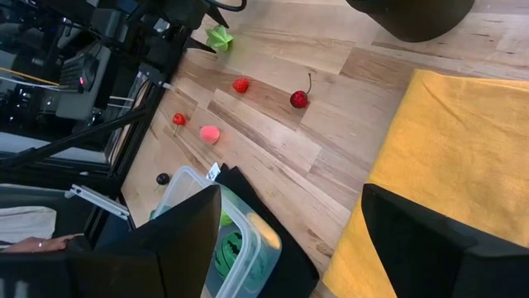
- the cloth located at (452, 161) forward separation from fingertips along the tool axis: 11.0 centimetres
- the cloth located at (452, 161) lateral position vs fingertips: right by 14.2 centimetres
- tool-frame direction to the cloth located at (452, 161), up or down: down
